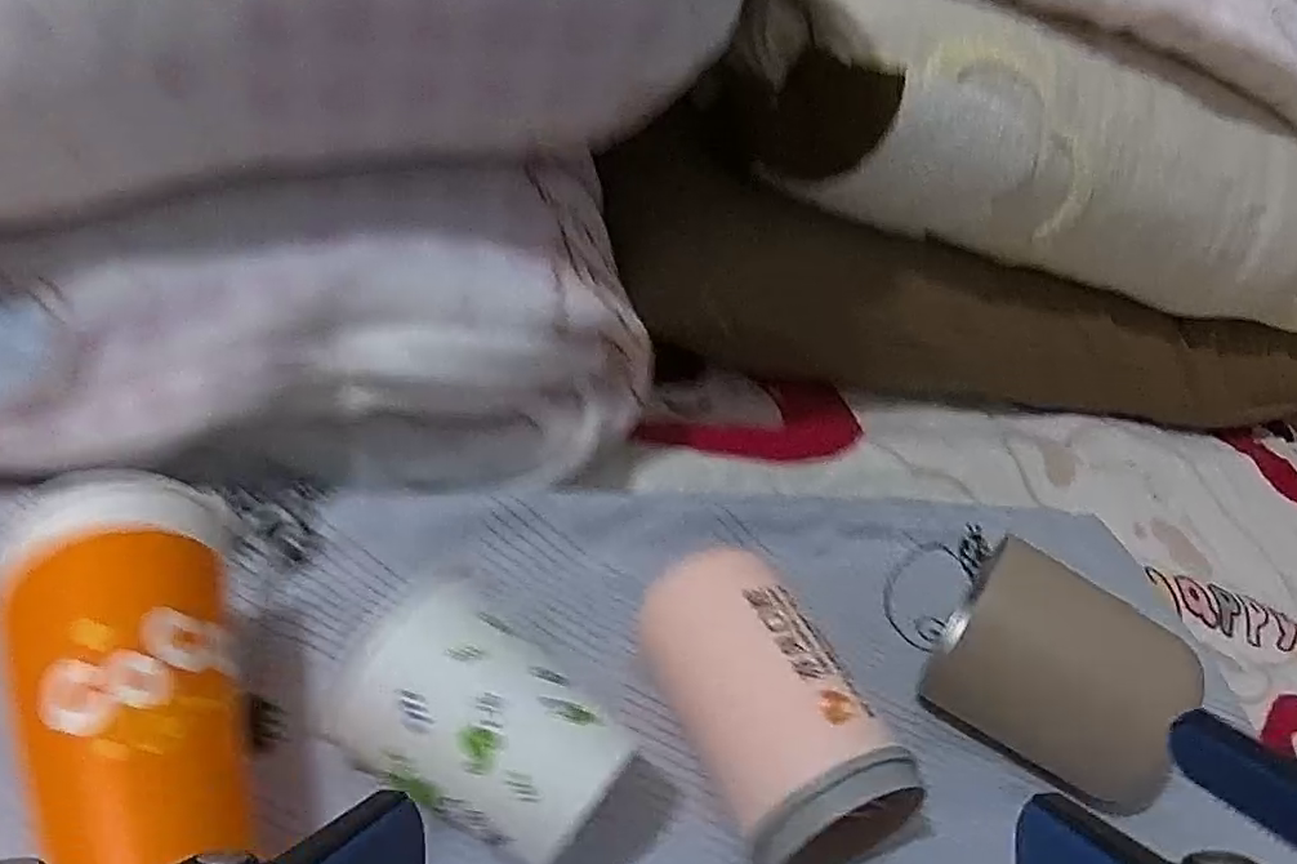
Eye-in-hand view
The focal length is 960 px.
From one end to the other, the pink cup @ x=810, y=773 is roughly 118 millimeters.
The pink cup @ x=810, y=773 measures 54 millimeters across.
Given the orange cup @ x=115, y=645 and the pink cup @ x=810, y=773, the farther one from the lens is the pink cup.
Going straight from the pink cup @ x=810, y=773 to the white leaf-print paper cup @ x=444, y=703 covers 108 millimeters.
